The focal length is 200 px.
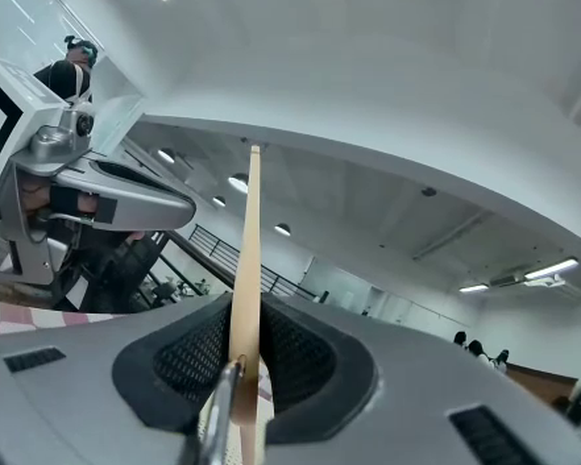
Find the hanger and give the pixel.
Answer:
[245, 257]

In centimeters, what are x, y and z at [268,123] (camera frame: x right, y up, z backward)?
(-17.0, 97.0, -160.8)

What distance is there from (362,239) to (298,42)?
550.3 cm

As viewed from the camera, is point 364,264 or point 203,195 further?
point 203,195

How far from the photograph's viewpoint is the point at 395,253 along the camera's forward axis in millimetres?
5992

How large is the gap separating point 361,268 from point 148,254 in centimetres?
611.7

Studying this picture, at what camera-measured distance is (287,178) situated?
5368 millimetres

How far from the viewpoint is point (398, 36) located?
1559 mm

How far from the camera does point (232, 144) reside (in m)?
4.51

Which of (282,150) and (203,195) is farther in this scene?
(203,195)

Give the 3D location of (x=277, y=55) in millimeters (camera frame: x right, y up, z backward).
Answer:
(-55, 2206, -1949)

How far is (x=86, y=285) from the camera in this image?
67.6 centimetres

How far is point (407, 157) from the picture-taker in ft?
4.08

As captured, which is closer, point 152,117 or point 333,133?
point 333,133

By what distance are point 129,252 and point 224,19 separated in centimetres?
330.3

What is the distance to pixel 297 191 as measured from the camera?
5.90 metres

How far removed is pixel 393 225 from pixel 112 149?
617.9 cm

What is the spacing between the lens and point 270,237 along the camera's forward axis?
749.7 centimetres
